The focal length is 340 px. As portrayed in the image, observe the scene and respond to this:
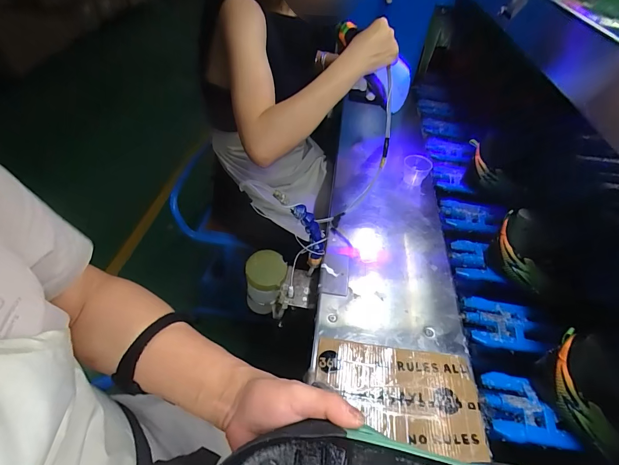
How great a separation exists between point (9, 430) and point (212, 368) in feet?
0.55

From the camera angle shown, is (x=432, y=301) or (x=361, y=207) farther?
(x=361, y=207)

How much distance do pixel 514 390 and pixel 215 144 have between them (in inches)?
31.47

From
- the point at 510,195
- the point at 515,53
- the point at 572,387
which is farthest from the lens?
the point at 515,53

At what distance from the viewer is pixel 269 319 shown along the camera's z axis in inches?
44.30

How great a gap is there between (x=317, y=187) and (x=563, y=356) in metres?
0.65

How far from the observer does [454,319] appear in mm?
564

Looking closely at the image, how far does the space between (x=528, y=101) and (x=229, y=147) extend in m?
1.04

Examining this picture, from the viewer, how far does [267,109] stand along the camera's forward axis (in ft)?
1.93

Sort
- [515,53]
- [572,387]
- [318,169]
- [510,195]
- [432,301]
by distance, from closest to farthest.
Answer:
[572,387]
[432,301]
[510,195]
[318,169]
[515,53]

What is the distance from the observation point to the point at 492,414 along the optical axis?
1.626 feet

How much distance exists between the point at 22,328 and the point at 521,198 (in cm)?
91.7

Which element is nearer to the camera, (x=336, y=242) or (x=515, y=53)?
(x=336, y=242)

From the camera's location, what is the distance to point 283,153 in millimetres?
594

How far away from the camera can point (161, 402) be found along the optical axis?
0.48 m

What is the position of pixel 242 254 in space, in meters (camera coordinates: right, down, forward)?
(-0.216, 0.072, 1.092)

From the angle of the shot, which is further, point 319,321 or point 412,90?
point 412,90

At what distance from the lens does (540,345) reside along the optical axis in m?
0.59

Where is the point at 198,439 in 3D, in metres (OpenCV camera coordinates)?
(-0.151, 0.282, 0.461)

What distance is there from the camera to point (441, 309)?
1.889 ft

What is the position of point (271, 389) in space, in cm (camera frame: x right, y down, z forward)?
(-3.3, 13.7, 29.5)

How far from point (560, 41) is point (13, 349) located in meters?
1.08

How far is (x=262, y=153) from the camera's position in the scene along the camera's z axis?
1.920ft
